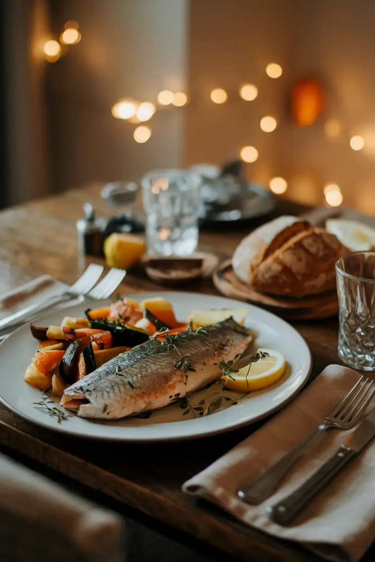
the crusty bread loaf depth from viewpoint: 0.98 metres
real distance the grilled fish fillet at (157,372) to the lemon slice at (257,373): 0.10 metres
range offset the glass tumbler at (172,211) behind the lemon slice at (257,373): 0.35 metres
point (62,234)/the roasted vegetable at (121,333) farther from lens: Point (62,234)
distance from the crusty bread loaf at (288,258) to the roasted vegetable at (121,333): 0.23 metres
